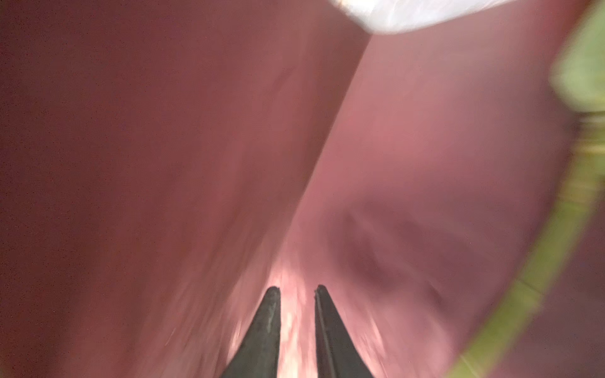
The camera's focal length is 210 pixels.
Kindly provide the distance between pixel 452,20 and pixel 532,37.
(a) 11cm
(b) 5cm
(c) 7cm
(b) 5cm

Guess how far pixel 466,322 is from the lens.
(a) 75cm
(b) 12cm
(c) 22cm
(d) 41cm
(b) 12cm

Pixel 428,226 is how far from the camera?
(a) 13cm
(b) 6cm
(a) 13cm

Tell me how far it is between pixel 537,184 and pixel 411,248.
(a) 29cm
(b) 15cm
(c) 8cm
(c) 8cm

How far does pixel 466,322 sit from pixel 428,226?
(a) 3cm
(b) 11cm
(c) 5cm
(c) 5cm

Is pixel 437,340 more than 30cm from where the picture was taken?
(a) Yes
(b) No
(b) No

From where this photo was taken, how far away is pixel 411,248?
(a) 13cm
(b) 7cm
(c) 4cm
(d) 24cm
(a) 13cm

